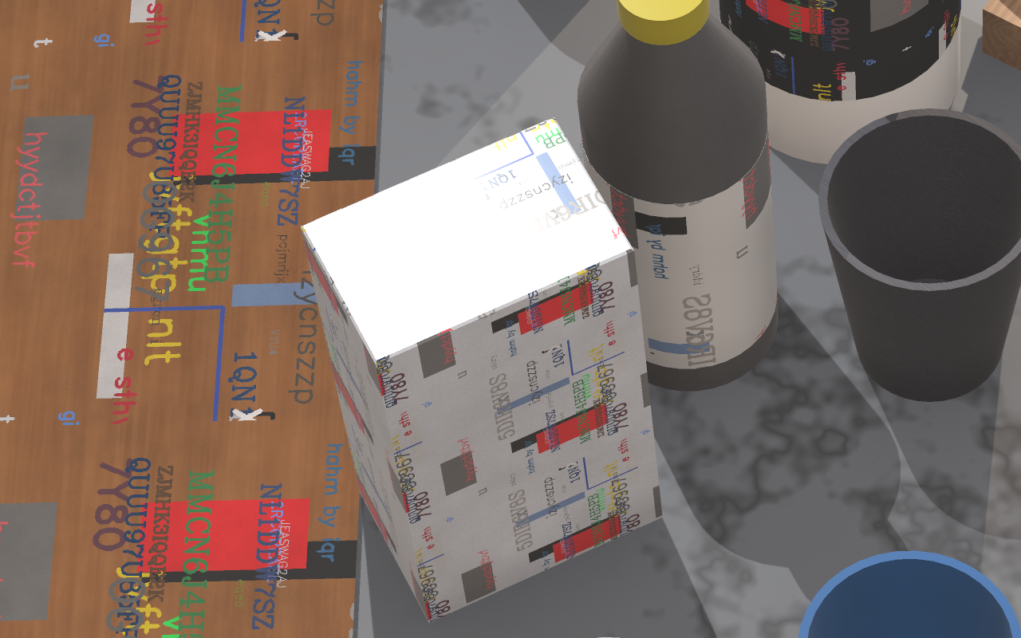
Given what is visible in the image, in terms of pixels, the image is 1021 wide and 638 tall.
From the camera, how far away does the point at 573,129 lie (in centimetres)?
156.2

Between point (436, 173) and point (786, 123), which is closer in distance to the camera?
point (436, 173)

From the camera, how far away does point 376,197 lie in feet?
4.417

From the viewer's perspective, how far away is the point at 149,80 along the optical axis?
240.1 cm

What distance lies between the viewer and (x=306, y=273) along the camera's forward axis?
231.9cm

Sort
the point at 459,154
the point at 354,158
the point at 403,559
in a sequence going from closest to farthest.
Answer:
1. the point at 403,559
2. the point at 459,154
3. the point at 354,158

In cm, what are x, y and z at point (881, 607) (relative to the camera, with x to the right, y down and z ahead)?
(12.0, 9.3, 135.6)

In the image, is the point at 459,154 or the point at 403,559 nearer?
the point at 403,559

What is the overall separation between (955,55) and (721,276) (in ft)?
0.514

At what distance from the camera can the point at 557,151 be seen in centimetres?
135.0

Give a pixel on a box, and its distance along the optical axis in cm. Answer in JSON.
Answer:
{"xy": [489, 366], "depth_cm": 134.2}

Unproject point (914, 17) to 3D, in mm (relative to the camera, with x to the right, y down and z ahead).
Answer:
(143, -106, 1482)

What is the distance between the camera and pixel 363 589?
1462 mm

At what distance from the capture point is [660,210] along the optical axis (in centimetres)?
140.1

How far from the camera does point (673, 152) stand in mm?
1377

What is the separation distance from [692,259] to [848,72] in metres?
0.114

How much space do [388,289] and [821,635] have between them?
0.581ft

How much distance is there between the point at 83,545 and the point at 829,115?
2.686ft

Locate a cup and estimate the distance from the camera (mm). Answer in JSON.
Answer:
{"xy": [926, 230], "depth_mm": 1488}
